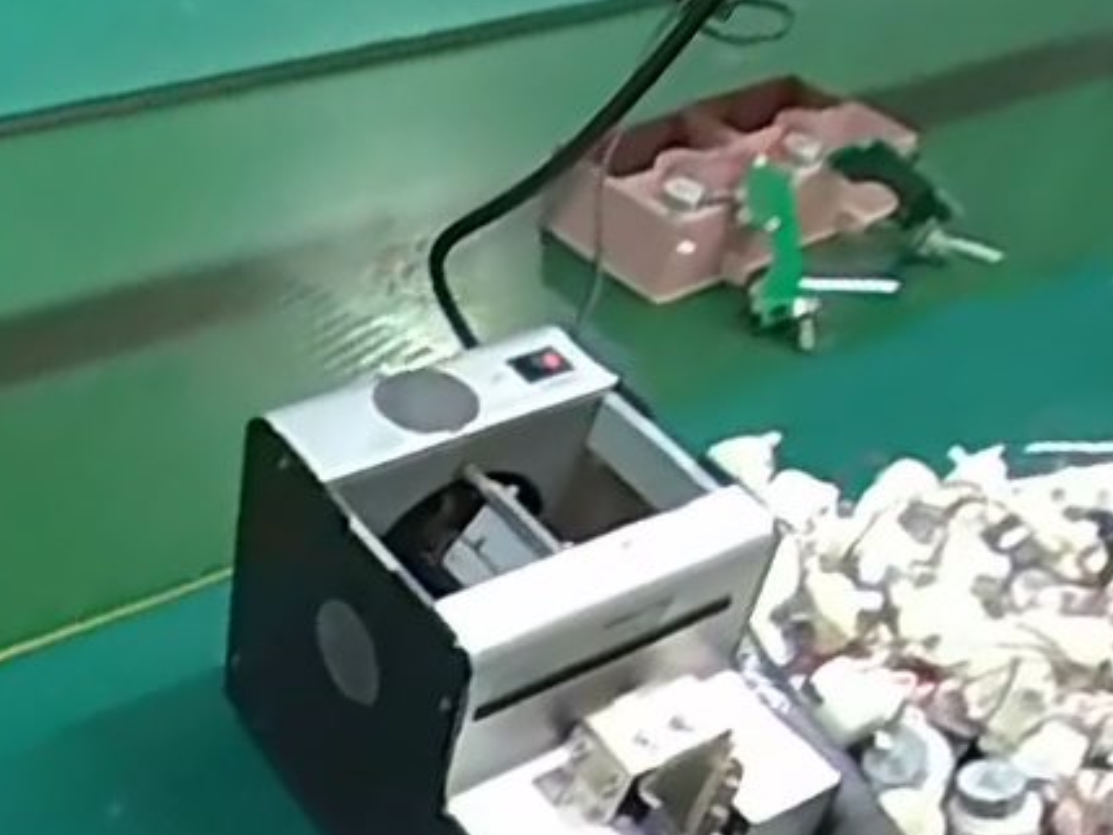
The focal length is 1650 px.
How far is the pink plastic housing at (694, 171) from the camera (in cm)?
94.2
